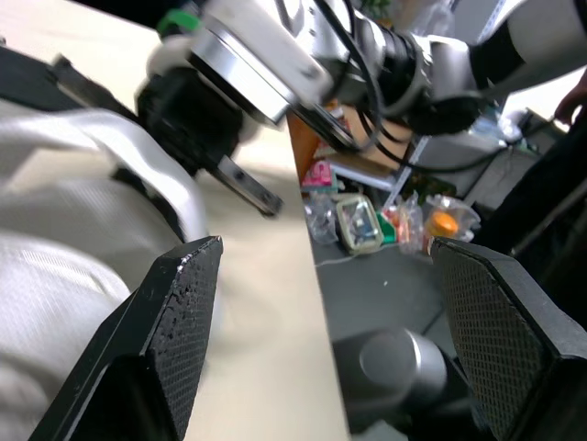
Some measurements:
Prompt: Which is more close to camera, the point at 477,83 or the point at 234,99?
Response: point at 234,99

Prompt: Could you work out the distance between the point at 46,390 and the point at 374,222? (in cm) Digits only.
Response: 151.1

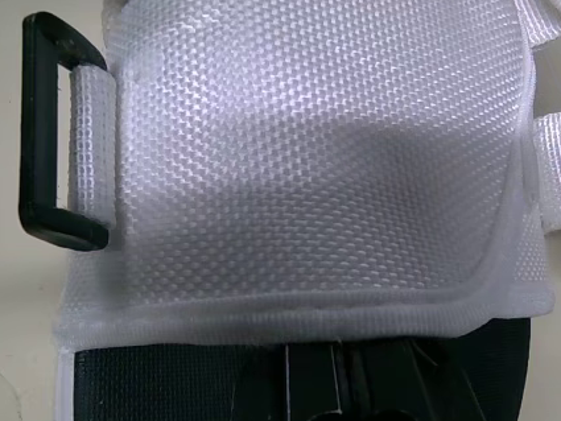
Prompt: Could you work out the distance between the point at 522,38 and the point at 132,251? (in cm) Digits only.
Response: 8.7

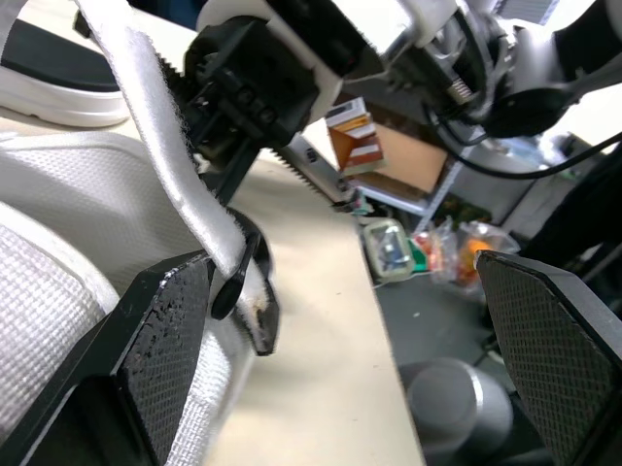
Prompt: Could you work out the distance between the point at 72,335 and the point at 295,270? (in cm) Digits only.
Response: 14.0

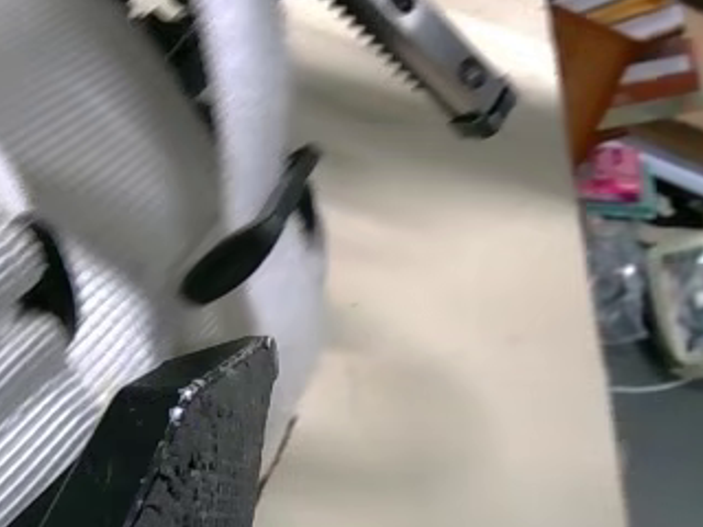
Prompt: Could you work out the distance between the point at 146,290 and the point at 313,383? (in cm) Digits only.
Response: 7.0

